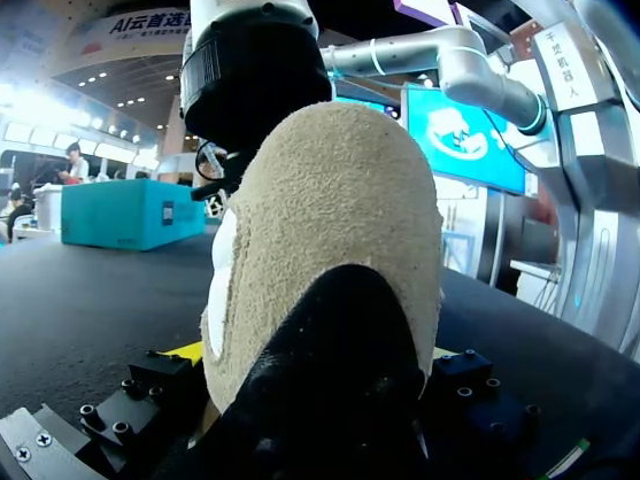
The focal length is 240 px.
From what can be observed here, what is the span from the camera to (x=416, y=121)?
144.2 centimetres

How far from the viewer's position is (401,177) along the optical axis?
67mm

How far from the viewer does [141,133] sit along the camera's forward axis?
5.09 m

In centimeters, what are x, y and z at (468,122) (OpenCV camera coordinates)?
(107.8, -86.3, 137.7)

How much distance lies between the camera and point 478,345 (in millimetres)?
162

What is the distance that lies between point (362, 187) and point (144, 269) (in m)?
0.34

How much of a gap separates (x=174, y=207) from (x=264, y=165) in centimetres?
54.0

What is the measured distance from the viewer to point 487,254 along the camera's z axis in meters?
1.69

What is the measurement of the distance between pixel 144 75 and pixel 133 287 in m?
7.77

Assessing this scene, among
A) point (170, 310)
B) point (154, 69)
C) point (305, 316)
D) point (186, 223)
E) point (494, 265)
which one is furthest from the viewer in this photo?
point (154, 69)

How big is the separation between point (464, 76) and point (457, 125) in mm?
1365

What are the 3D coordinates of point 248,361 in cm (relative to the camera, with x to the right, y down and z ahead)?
(-1.8, 3.2, 5.6)

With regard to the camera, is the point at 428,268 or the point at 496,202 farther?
the point at 496,202

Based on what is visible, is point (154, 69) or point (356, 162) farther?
point (154, 69)

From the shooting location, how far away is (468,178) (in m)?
1.43

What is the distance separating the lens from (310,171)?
2.53 inches

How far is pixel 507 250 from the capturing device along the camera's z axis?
1620mm

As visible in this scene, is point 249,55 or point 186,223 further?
point 186,223

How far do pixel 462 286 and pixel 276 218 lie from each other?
1.261ft

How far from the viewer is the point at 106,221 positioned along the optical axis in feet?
1.15

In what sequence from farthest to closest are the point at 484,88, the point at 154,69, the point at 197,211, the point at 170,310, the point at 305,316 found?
1. the point at 154,69
2. the point at 197,211
3. the point at 484,88
4. the point at 170,310
5. the point at 305,316

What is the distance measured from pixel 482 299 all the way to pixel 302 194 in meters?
0.34

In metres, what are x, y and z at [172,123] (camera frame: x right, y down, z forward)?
(-4.039, -3.294, 5.292)
